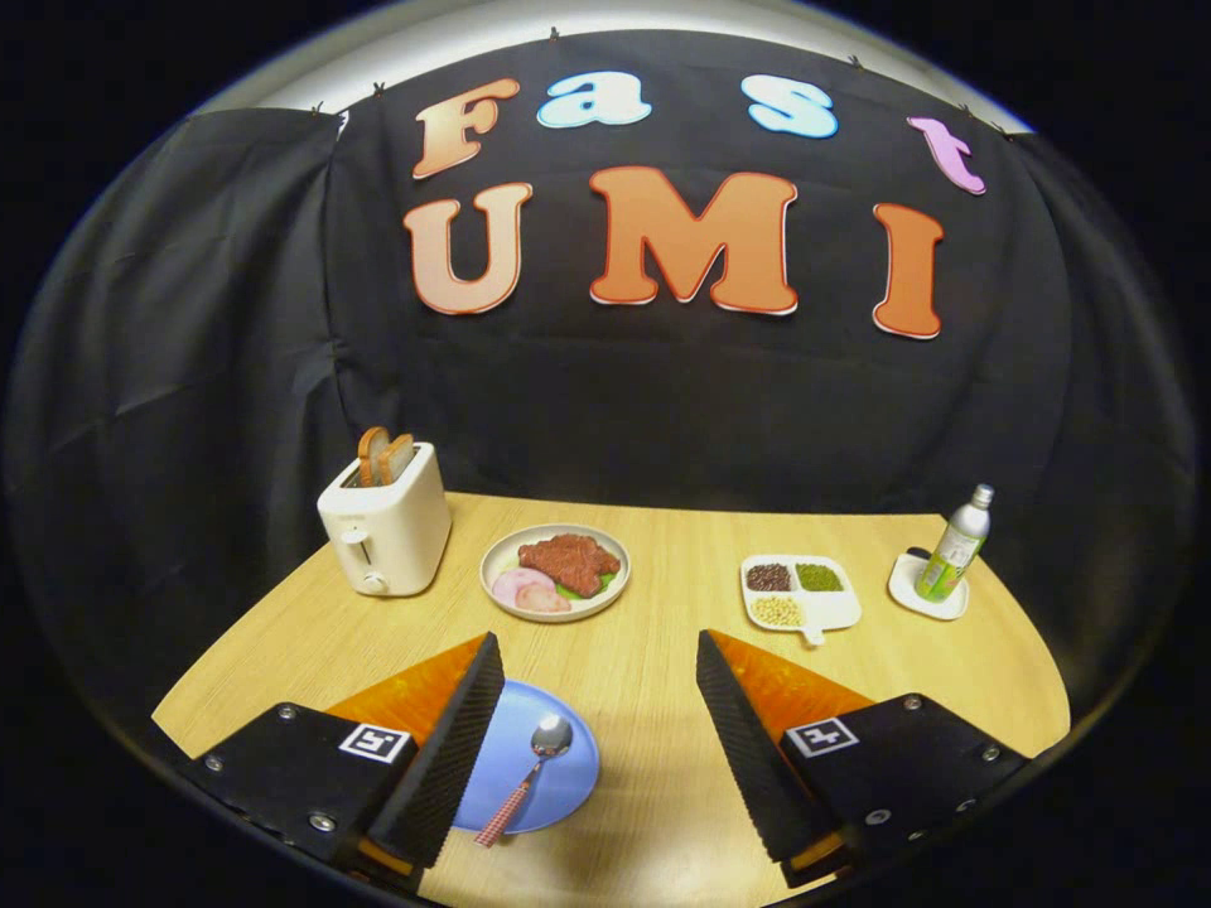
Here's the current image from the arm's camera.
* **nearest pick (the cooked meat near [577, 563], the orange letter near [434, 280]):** The cooked meat
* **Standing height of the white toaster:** 17.5 cm
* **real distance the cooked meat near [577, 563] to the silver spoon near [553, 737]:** 28.1 cm
